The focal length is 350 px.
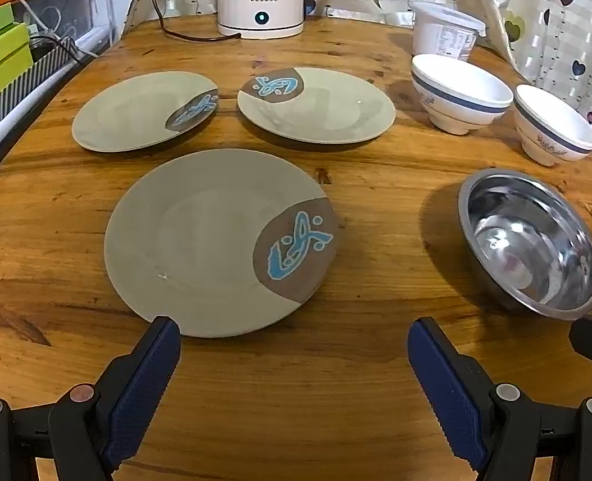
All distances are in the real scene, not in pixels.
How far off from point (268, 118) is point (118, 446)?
10.85 inches

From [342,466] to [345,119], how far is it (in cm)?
27.6

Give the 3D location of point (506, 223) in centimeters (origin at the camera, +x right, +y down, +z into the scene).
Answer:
(16.3, -1.2, 23.2)

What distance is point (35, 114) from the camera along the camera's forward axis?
0.387 meters

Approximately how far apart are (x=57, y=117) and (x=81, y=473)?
0.405m

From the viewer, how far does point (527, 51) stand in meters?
0.585

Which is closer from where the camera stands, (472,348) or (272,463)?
(272,463)

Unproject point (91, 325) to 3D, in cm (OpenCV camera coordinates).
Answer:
(-12.1, 5.2, 17.5)

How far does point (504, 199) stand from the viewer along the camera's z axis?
229 millimetres

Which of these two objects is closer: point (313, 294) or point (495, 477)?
point (495, 477)

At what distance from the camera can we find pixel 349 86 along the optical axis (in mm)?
338

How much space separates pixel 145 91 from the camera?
0.319m

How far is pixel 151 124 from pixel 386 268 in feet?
0.786

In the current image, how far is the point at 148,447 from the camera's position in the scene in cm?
13.8

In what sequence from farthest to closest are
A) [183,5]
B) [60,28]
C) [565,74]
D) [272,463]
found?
[565,74], [183,5], [60,28], [272,463]

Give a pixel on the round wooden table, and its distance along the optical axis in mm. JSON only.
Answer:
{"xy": [349, 443], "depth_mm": 148}

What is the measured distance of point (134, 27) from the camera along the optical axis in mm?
524

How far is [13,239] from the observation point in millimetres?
206
